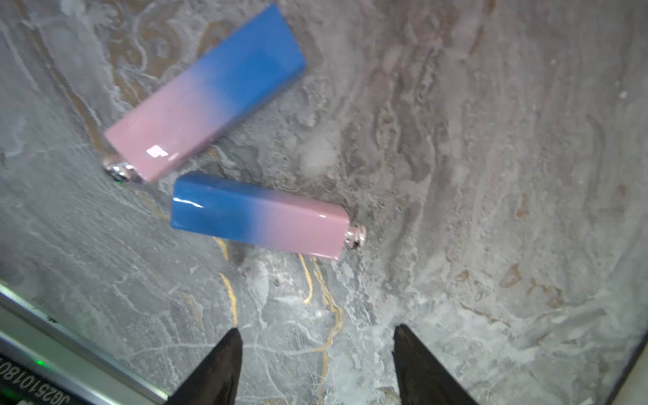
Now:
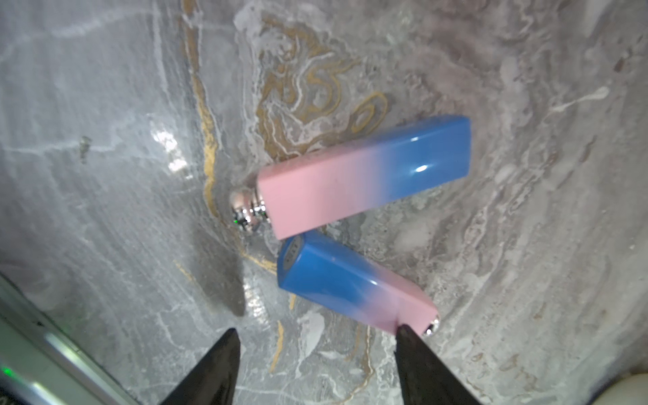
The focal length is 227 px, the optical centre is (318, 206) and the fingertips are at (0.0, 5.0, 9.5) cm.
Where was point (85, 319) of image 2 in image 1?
[61, 300]
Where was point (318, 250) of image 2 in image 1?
[188, 183]
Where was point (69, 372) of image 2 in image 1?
[76, 350]
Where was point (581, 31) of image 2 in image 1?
out of view
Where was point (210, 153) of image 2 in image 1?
[93, 131]
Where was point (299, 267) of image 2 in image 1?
[179, 203]
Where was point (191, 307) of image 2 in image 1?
[138, 275]
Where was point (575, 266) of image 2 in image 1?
[546, 139]
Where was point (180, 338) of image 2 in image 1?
[141, 305]
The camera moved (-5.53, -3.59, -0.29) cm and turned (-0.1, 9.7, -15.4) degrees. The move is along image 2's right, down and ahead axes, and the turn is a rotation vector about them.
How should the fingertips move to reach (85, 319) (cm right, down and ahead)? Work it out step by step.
Same point in image 1: (61, 300)
Lens distortion: small
With the camera's turn undone = (61, 300) rotated by (0.1, -9.7, 15.4) degrees = (-71, 228)
Shift in x = -71 - 85 = -156 px
Pixels from centre = -71 - 318 = -389 px
Depth = (focal length * move right - pixels from centre * move ahead) / shift = (227 * (-5.53) - (-389) * (-0.29)) / (-156) = (-1255.31 - 112.81) / (-156) = -1368.12 / (-156) = 8.8 cm
Right of the camera ~ -9.1 cm
Down from the camera ~ 4.1 cm
From the fingertips = (right, down, depth) - fingertips = (-9.1, 4.1, 8.8) - (0.0, 5.0, 9.5) = (-9.1, -0.9, -0.7) cm
If I closed now, would that point be between the fingertips? no
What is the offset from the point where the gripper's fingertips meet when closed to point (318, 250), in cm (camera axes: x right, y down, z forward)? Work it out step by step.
Same point in image 1: (188, 183)
Lens distortion: small
With the camera's turn undone = (188, 183) rotated by (0.1, -9.7, 15.4) degrees = (144, 136)
Shift in x = 144 - 318 = -174 px
Pixels from centre = 144 - 318 = -174 px
Depth = (focal length * move right - pixels from centre * move ahead) / shift = (227 * (-5.53) - (-174) * (-0.29)) / (-174) = (-1255.31 - 50.46) / (-174) = -1305.77 / (-174) = 7.5 cm
Right of the camera = (x - centre x) * depth / focal length = (318 - 318) * 7.5 / 227 = 0.0 cm
Down from the camera = (y - centre y) * depth / focal length = (250 - 206) * 7.5 / 227 = 1.5 cm
From the fingertips = (right, down, depth) - fingertips = (0.0, 1.5, 7.5) - (0.0, 5.0, 9.5) = (0.0, -3.5, -2.0) cm
If I closed now, would that point be between the fingertips? no
